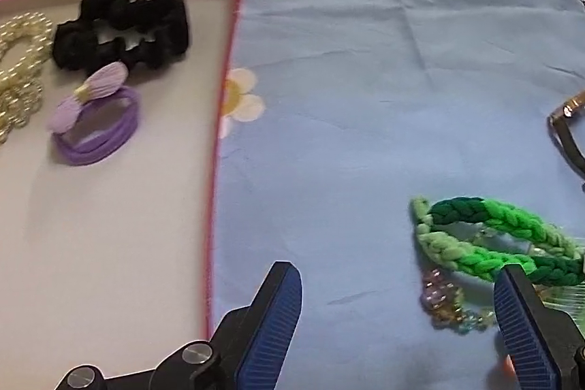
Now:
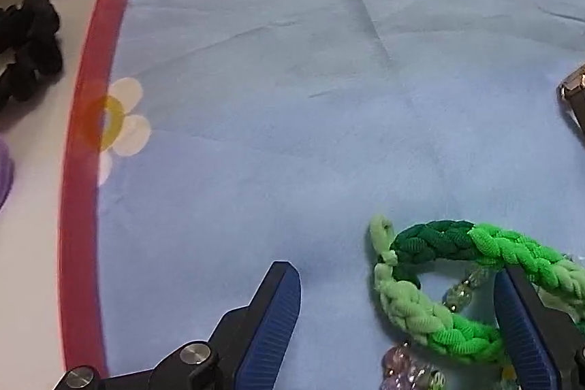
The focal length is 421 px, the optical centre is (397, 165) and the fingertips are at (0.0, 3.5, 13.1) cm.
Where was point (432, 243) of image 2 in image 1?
[456, 207]
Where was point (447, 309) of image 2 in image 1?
[469, 243]
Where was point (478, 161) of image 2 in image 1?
[491, 156]
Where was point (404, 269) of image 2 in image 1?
[437, 226]
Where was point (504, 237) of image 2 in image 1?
[506, 206]
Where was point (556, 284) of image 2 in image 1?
[545, 237]
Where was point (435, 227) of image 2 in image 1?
[459, 199]
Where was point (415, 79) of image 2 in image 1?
[450, 100]
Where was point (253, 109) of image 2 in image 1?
[339, 104]
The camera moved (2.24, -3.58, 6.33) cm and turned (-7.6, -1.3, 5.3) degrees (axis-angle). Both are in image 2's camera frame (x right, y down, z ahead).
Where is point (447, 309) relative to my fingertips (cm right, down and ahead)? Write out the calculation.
Same point in image 1: (469, 243)
Lens distortion: small
With the camera's turn undone = (469, 243) rotated by (7.6, 1.3, -5.3) degrees = (482, 179)
Shift in y = 179 - 309 = -130 px
Pixels from centre = 179 - 165 = 14 px
Depth = (focal length * move down - pixels from centre * move ahead) / shift = (421 * (-3.58) - 14 * 6.33) / (-130) = (-1507.18 - 88.62) / (-130) = -1595.8 / (-130) = 12.3 cm
Right of the camera ≈ 1.5 cm
Down from the camera ≈ 4.4 cm
From the fingertips = (right, down, depth) - fingertips = (1.5, 4.4, 12.3) - (0.0, 3.5, 13.1) = (1.5, 0.9, -0.8) cm
Is that point where the fingertips would close? yes
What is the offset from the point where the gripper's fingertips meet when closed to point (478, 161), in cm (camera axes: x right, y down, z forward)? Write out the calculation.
Same point in image 1: (491, 156)
Lens distortion: small
With the camera's turn undone = (491, 156) rotated by (7.6, 1.3, -5.3) degrees = (499, 90)
Shift in y = 90 - 161 = -71 px
Pixels from centre = 90 - 165 = -75 px
Depth = (focal length * move down - pixels from centre * move ahead) / shift = (421 * (-3.58) - (-75) * 6.33) / (-71) = (-1507.18 - (-474.75)) / (-71) = -1032.43 / (-71) = 14.5 cm
Right of the camera = (x - centre x) * depth / focal length = (478 - 397) * 14.5 / 421 = 2.8 cm
Down from the camera = (y - centre y) * depth / focal length = (161 - 165) * 14.5 / 421 = -0.1 cm
From the fingertips = (right, down, depth) - fingertips = (2.8, -0.1, 14.5) - (0.0, 3.5, 13.1) = (2.8, -3.6, 1.4) cm
Is that point where the fingertips would close? no
